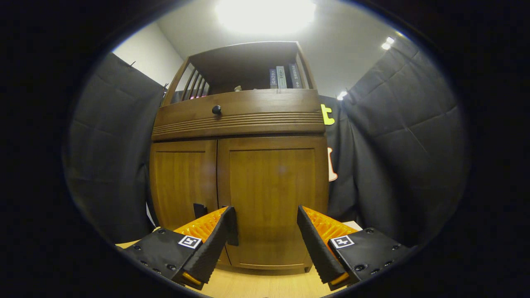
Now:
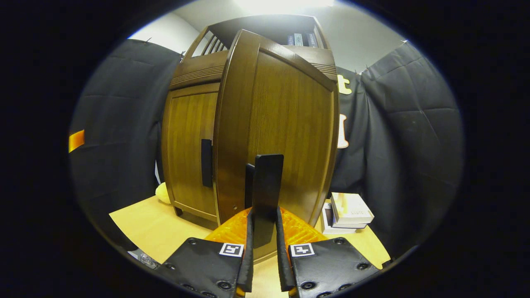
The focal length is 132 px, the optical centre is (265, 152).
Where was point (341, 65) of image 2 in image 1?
[323, 91]
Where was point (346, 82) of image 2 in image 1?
[328, 112]
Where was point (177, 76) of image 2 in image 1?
[159, 125]
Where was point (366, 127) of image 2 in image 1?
[353, 154]
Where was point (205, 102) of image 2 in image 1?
[190, 161]
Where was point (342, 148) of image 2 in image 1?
[332, 180]
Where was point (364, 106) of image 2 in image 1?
[349, 132]
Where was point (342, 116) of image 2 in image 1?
[328, 149]
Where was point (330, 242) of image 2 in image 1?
on the gripper
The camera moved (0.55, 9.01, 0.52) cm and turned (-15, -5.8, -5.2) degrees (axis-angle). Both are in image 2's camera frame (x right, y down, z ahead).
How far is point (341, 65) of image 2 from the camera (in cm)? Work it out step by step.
Match in image 1: (323, 91)
Lens distortion: too large to triangulate
Estimated depth ≈ 95.6 cm
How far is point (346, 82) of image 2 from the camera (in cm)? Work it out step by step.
Match in image 1: (328, 112)
Lens distortion: too large to triangulate
Estimated depth ≈ 93.7 cm
